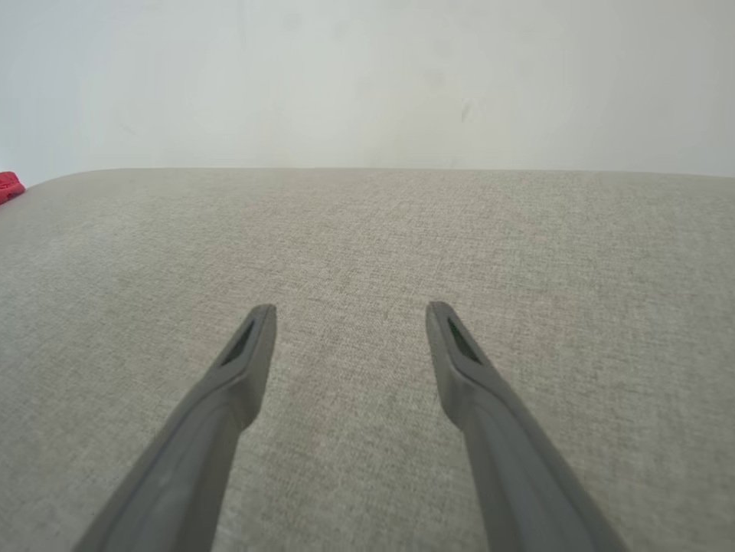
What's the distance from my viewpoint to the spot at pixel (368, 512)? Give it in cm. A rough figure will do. The depth is 9 cm.
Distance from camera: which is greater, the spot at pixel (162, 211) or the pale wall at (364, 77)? Probably the pale wall at (364, 77).
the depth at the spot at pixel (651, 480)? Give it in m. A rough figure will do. Around 0.08 m.
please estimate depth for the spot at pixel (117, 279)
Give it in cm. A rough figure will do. 20 cm, roughly.
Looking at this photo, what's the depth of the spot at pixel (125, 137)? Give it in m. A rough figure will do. It's about 0.66 m away.
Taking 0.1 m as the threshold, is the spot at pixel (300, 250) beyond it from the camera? Yep.
